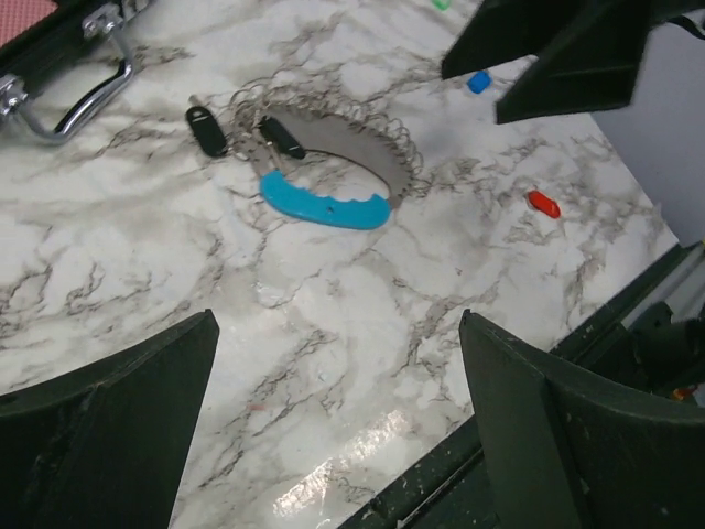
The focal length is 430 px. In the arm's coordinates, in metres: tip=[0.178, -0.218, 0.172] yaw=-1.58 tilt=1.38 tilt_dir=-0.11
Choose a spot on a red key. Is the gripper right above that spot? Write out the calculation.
Red key: pixel (540, 201)
Where the gripper would land: (238, 402)
Error right in the image ≈ 0.313 m
Error up in the image ≈ 0.247 m
Image right, in the arm's axes = (cos(yaw), sin(yaw)) = (cos(-1.58), sin(-1.58)) = (-0.009, -1.000)
Image up, in the arm's axes = (-sin(yaw), cos(yaw)) = (1.000, -0.009)
Move = error right · image right + error up · image up = 0.313 · (-0.009, -1.000) + 0.247 · (1.000, -0.009) = (0.244, -0.315) m
Goal = tip + move = (0.178, -0.218) + (0.244, -0.315) = (0.422, -0.533) m
Distance to move = √(0.244² + (-0.315)²) = 0.398 m
Lined up (within 0.02 m)? 0.398 ≥ 0.02, so no
